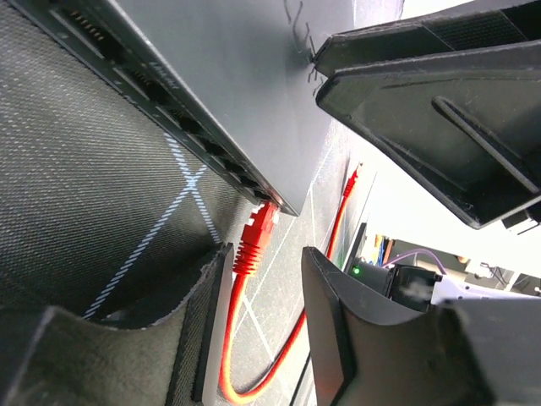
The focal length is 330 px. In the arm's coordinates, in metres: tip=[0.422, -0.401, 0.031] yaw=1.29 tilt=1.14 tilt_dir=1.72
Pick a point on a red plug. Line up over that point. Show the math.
Red plug: at (258, 228)
Spot straight below the gripper: (257, 243)
Offset right in the image: about 0.001 m
Offset up in the image: about 0.007 m
Image right, in the arm's axes = (cos(yaw), sin(yaw)) = (cos(1.29), sin(1.29)) = (0.277, 0.961)
Image up, in the arm's axes = (-sin(yaw), cos(yaw)) = (-0.961, 0.277)
Move = offset right * image right + offset up * image up = 0.001 * (0.277, 0.961) + 0.007 * (-0.961, 0.277) = (-0.006, 0.003) m
Target = tip + move = (0.422, -0.401) + (-0.006, 0.003) = (0.416, -0.398) m
Distance to move = sqrt((-0.006)^2 + 0.003^2) = 0.007 m
Already lined up (within 0.02 m)? 0.007 < 0.02, so yes
